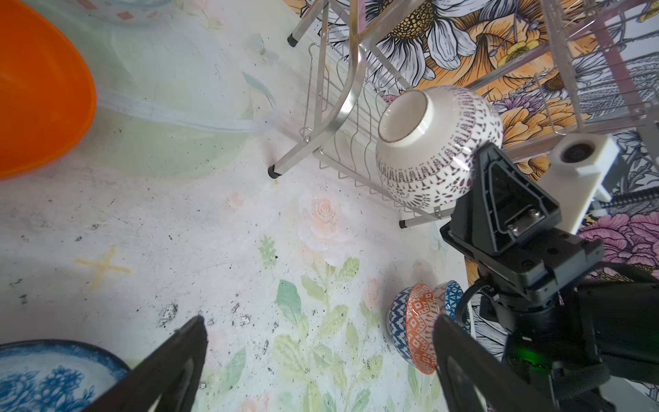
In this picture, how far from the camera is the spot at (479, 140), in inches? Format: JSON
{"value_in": 7.0}

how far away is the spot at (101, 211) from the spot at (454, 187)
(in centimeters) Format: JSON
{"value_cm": 28.4}

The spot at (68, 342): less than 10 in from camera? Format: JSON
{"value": true}

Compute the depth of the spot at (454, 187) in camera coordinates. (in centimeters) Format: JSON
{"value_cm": 18.9}

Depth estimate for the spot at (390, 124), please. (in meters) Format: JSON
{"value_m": 0.202}

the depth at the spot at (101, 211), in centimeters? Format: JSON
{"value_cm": 18.3}

